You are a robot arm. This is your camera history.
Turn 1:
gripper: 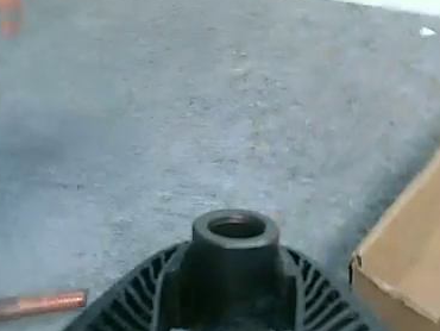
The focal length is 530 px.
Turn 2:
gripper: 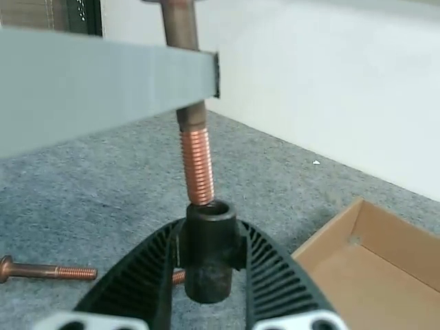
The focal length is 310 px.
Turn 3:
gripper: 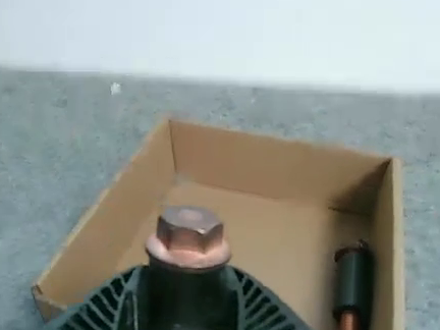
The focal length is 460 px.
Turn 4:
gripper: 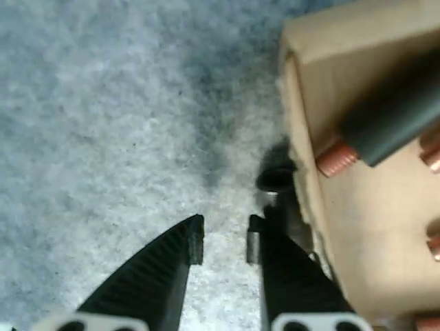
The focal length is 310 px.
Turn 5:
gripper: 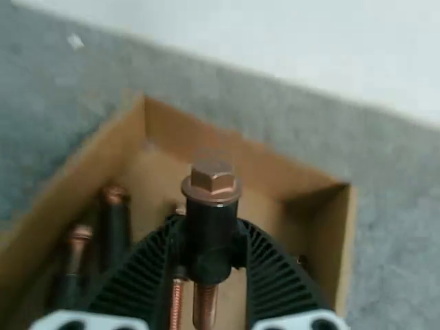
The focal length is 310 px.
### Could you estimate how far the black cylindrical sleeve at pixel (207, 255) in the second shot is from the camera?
approx. 10.9 cm

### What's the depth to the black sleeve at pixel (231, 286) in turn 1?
approx. 11.2 cm

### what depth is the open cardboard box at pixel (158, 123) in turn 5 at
approx. 22.1 cm

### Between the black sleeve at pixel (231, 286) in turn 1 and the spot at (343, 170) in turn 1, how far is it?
approx. 22.3 cm

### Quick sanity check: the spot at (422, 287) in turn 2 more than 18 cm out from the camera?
yes

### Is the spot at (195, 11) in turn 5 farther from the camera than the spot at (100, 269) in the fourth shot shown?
yes

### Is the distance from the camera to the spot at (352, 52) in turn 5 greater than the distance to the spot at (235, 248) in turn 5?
yes

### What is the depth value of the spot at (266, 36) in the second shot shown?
approx. 48.5 cm

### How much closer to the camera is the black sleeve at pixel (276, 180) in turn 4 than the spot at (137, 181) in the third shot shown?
16.0 cm

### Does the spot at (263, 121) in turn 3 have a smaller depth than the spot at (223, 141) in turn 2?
yes

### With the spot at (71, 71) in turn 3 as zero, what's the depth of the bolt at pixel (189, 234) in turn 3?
approx. -38.8 cm

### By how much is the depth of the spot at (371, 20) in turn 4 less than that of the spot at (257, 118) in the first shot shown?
28.5 cm

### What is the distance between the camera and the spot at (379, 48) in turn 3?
approx. 45.2 cm

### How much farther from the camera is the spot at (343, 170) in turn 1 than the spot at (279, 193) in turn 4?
20.8 cm

